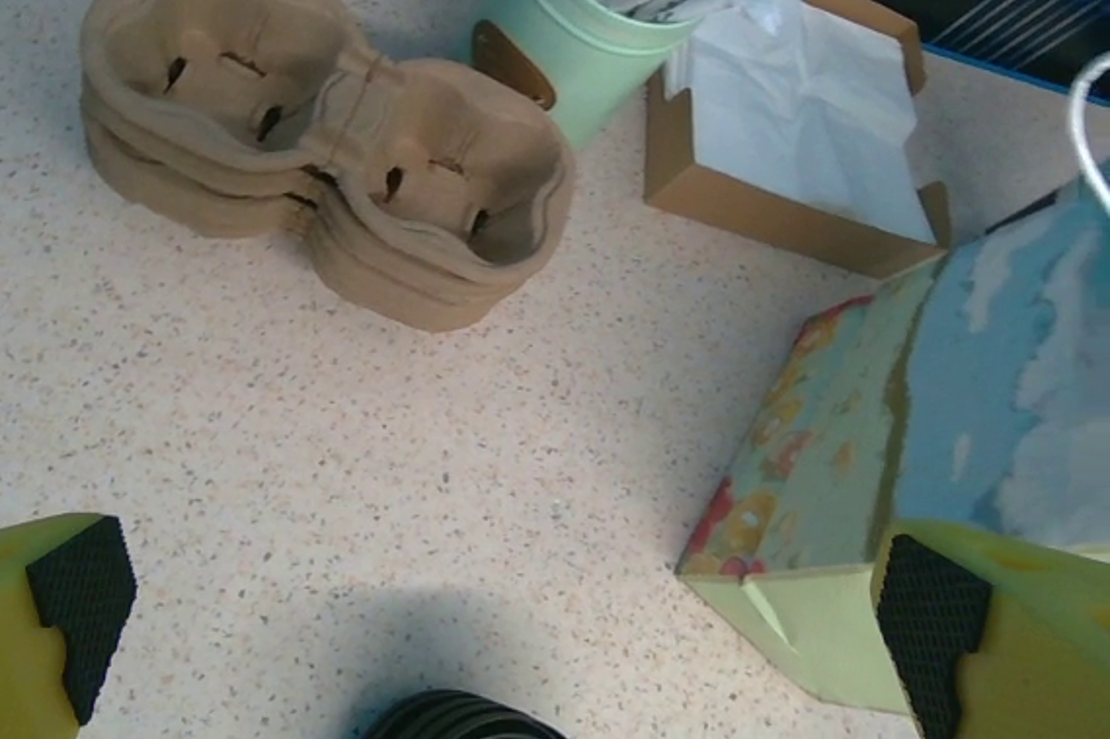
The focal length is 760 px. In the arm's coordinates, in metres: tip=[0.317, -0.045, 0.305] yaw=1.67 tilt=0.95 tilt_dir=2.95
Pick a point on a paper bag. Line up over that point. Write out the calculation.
Paper bag: at (964, 375)
Going straight down, the gripper lands at: (256, 595)
Error right in the picture ~ 0.266 m
Error up in the picture ~ 0.088 m
Picture right, in the arm's axes = (cos(yaw), sin(yaw)) = (cos(1.67), sin(1.67)) = (-0.099, 0.995)
Picture up, in the arm's axes = (-sin(yaw), cos(yaw)) = (-0.995, -0.099)
Move = error right * picture right + error up * picture up = 0.266 * (-0.099, 0.995) + 0.088 * (-0.995, -0.099) = (-0.114, 0.256) m
Goal = tip + move = (0.317, -0.045) + (-0.114, 0.256) = (0.203, 0.211) m
Distance to move = sqrt((-0.114)**2 + 0.256**2) = 0.280 m
Lined up before the move (within 0.02 m)? 0.280 >= 0.02, so no
